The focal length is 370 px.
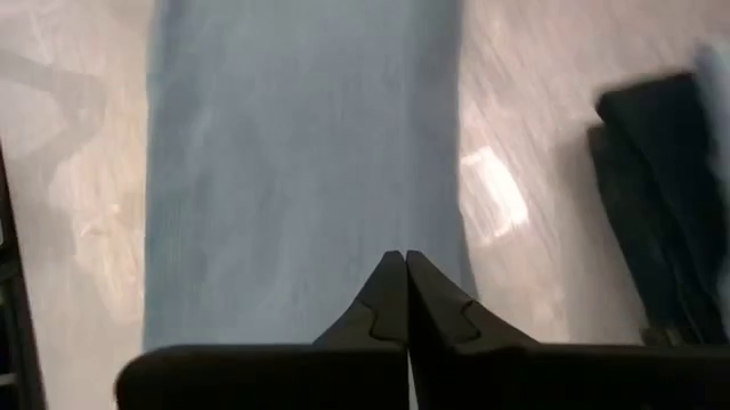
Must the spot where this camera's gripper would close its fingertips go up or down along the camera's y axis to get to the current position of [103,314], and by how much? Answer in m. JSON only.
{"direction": "down", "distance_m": 0.059}

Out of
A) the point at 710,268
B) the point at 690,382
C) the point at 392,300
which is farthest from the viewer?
the point at 710,268

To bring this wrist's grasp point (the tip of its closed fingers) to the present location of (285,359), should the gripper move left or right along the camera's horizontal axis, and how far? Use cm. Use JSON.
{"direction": "left", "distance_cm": 1.8}

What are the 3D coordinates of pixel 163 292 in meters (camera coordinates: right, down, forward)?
(-0.143, 0.060, 0.257)

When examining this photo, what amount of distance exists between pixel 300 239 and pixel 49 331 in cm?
20.3

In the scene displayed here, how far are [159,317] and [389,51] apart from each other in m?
0.24

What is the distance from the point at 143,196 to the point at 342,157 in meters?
0.16

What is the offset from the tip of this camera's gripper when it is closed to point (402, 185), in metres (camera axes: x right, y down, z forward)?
(0.012, -0.032, 0.128)

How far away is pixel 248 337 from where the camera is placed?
0.787 ft

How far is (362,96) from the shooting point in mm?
254

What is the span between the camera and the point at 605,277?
20.5 centimetres

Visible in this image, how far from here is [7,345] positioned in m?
0.27

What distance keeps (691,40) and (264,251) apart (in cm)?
29.4

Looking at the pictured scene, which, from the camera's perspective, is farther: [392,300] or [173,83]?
[173,83]

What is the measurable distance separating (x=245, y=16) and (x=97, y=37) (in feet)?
0.45

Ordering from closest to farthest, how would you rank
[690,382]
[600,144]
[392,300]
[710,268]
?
[690,382]
[392,300]
[710,268]
[600,144]

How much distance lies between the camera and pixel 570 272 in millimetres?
209

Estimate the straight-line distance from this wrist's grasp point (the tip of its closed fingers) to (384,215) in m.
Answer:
0.13

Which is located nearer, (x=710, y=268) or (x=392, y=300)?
(x=392, y=300)

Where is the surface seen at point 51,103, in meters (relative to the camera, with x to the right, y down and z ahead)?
(-0.265, -0.088, 0.307)

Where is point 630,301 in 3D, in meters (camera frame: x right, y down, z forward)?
(0.145, 0.052, 0.200)

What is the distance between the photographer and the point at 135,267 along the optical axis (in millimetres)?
265

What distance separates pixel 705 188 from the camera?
159 mm

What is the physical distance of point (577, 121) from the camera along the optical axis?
0.22 m

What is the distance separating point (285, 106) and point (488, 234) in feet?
0.54

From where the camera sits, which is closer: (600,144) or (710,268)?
(710,268)

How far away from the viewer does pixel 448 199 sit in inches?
9.04
